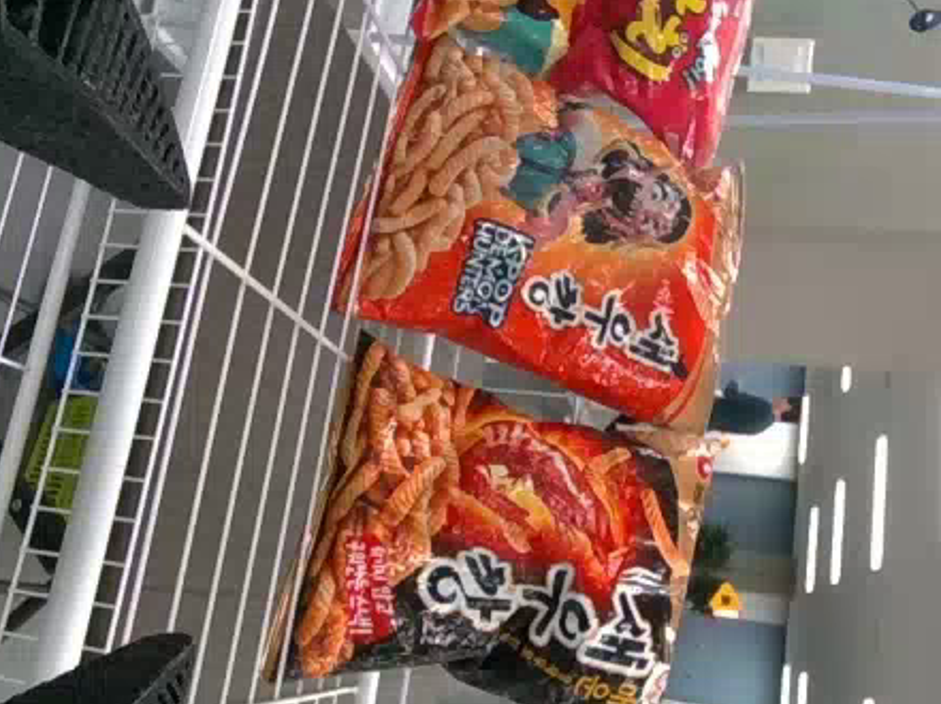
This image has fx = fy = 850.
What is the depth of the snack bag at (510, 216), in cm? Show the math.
True span ≈ 19.3 cm
Edge pixels: (385, 171), (728, 296)
Apparent span = sqrt((728 - 385)^2 + (296 - 171)^2) = 365 px
Distance = focal length * true span / apparent span = 850 * 19.3 / 365 = 44.9 cm
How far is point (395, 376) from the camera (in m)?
0.422
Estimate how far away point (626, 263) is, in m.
0.442
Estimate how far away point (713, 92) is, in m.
0.488
